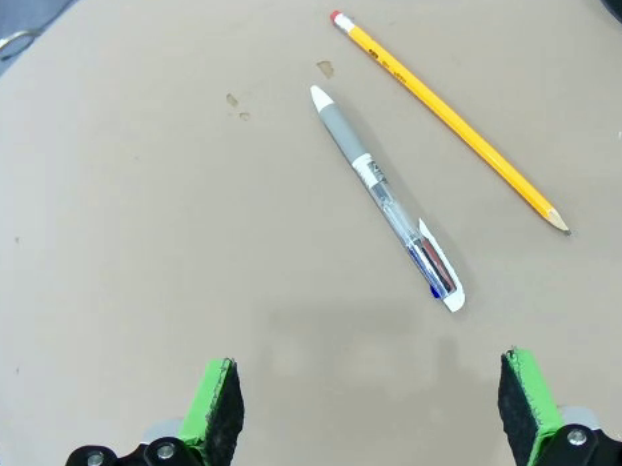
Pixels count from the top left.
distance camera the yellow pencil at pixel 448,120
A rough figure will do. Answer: 0.24 m
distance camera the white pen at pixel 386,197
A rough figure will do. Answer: 0.24 m
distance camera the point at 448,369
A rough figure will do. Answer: 0.23 m
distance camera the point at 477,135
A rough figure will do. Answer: 0.24 m
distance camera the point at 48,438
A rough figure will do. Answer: 0.28 m
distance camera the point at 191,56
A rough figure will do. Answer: 0.29 m
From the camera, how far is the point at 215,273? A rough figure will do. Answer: 0.27 m
